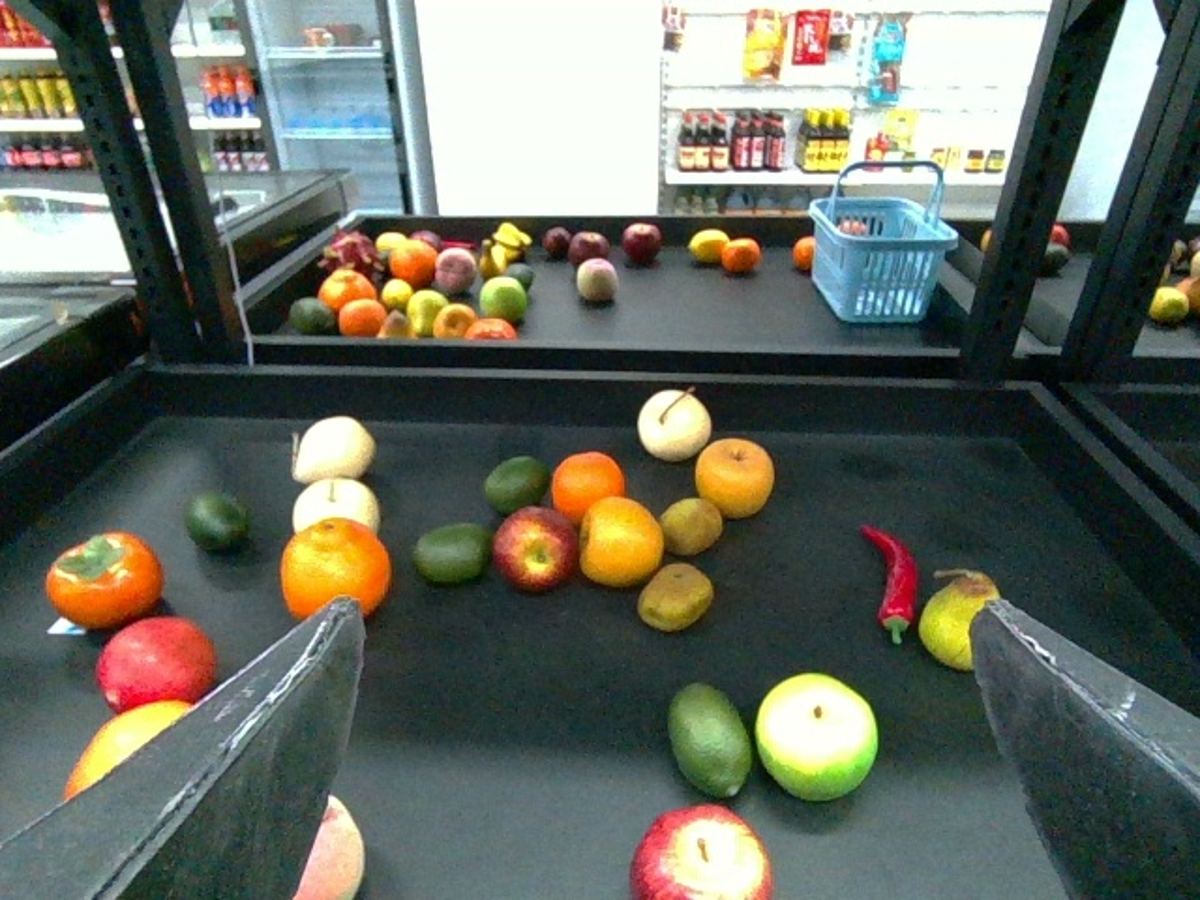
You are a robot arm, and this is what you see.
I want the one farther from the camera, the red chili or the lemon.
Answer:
Ranking the red chili and the lemon by depth, the farther comes out as the lemon.
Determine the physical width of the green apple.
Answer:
The width across the green apple works out to 84 mm.
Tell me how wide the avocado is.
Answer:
The real width of the avocado is roughly 54 mm.
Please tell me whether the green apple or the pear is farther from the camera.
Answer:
From the camera's viewpoint, the farther of the green apple and the pear is the pear.
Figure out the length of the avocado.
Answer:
From one end to the other, the avocado is roughly 82 mm.
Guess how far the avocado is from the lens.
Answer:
From the lens, the avocado is about 524 mm away.
